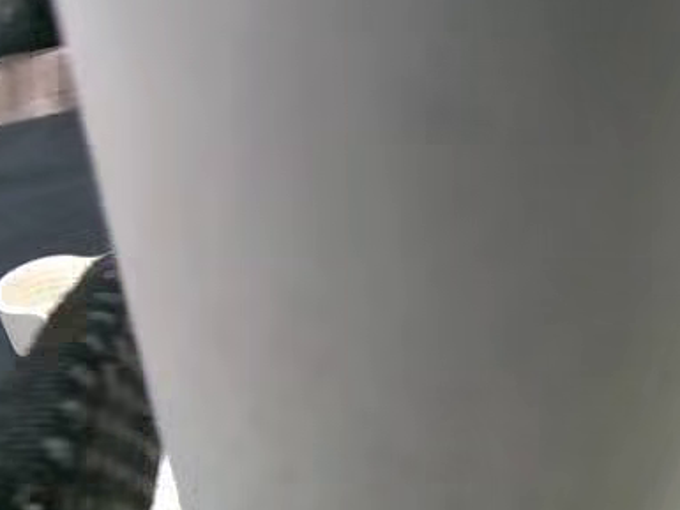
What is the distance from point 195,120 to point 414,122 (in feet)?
0.05

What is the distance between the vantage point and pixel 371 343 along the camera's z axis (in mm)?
56

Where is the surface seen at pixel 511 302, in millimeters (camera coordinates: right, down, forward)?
(12, 3, 53)

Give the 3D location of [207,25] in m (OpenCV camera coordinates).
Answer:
(-0.009, -0.015, 0.047)

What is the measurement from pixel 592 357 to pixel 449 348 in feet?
0.04

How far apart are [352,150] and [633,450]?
35 mm

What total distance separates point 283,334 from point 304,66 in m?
0.02

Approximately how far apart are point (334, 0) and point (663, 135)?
2.3cm

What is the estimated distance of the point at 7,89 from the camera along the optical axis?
0.97 m

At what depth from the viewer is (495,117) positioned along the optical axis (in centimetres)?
4.6

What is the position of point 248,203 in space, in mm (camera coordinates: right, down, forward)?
(-7, -4, 53)

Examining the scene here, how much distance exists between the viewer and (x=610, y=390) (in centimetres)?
5.7

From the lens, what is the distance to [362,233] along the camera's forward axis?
0.170 ft

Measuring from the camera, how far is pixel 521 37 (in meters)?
0.04

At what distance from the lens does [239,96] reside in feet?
0.16

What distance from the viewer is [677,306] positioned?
0.177 ft

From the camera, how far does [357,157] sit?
49 mm

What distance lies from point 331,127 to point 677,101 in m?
0.02
